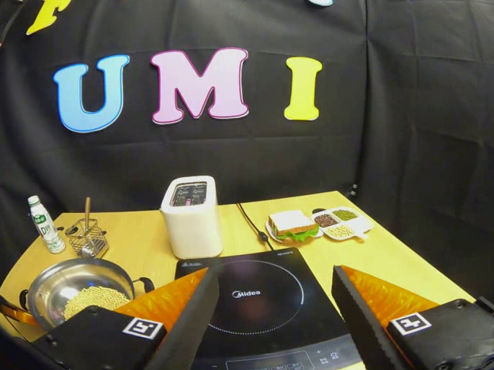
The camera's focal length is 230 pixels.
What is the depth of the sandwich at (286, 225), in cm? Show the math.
Actual size ≈ 12.0 cm
Edge pixels: (270, 227), (317, 224)
Size in pixels = √((317 - 270)² + (227 - 224)²) = 47 px
Depth = focal length · actual size / size in pixels = 230 · 12.0 / 47 = 58.7 cm
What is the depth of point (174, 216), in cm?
44.9
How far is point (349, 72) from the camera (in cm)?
94.4
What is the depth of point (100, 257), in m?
0.443
